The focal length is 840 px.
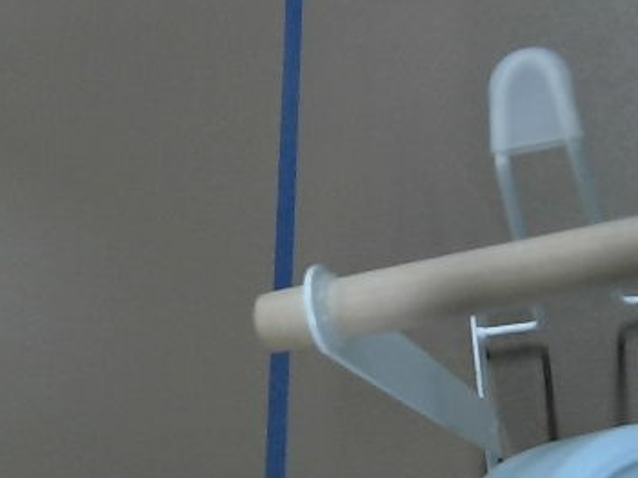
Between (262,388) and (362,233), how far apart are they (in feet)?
0.277

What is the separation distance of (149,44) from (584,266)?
38.8 cm

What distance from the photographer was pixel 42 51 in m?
0.537

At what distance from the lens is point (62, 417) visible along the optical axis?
43.0cm

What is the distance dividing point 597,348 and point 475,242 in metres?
0.072

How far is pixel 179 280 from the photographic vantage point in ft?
1.403

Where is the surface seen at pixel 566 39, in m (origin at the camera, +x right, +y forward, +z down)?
(0.111, 0.376, -0.090)

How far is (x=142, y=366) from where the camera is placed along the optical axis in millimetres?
419

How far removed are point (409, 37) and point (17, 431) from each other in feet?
0.923

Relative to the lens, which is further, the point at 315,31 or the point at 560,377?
the point at 315,31

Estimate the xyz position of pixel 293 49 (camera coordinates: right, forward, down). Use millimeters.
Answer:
(-13, 447, -98)

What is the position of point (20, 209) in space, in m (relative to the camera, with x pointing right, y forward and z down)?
(-0.168, 0.496, -0.016)

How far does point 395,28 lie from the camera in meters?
0.422

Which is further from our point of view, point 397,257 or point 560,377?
point 397,257

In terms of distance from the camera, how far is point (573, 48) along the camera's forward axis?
14.69 inches

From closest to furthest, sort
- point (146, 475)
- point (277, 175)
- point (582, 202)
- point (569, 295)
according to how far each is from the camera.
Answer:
point (569, 295), point (582, 202), point (146, 475), point (277, 175)

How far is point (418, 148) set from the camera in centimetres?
39.1

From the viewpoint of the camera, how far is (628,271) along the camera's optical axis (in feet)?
0.508

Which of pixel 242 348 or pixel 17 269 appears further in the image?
pixel 17 269

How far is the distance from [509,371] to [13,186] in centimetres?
31.8

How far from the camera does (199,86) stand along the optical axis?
18.44 inches

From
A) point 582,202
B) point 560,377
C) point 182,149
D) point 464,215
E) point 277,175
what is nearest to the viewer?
point 560,377

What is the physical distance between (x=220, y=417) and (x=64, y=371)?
0.100 m
